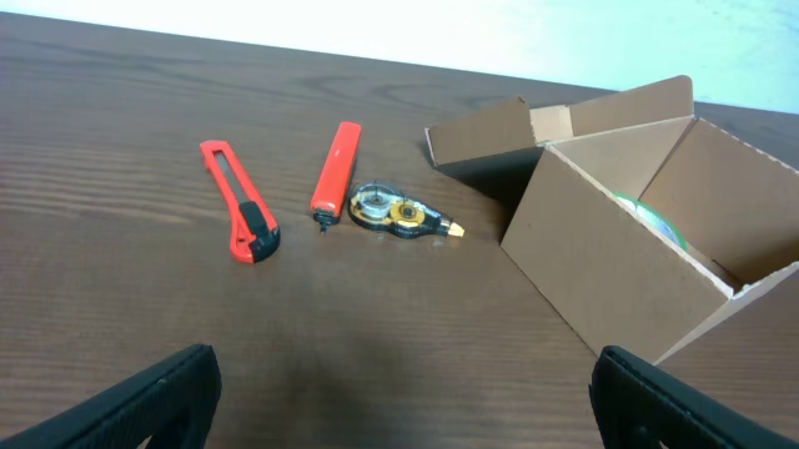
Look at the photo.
Distance from the claw tips to the red marker at [337, 172] is estimated at 23.9 centimetres.
The left/right gap between the gripper fingers and the red box cutter at [256, 231] measures 10.4 centimetres left.
Along the gripper's pointing direction, the red box cutter at [256, 231] lies ahead of the fingertips by 18.6 centimetres.
